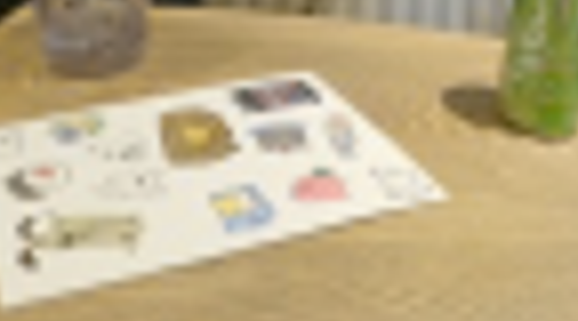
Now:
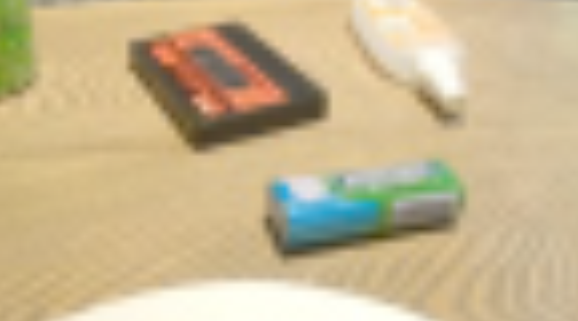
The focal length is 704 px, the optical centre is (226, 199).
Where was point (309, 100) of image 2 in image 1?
out of view
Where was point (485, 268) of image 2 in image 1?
out of view
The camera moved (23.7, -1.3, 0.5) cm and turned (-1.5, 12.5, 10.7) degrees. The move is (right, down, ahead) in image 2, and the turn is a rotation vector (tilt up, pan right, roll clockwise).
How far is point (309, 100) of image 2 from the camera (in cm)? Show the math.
Match in image 1: out of view, so can't triangulate
Depth ≈ 37.5 cm
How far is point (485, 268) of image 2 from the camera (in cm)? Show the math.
Match in image 1: out of view, so can't triangulate
Depth ≈ 28.3 cm
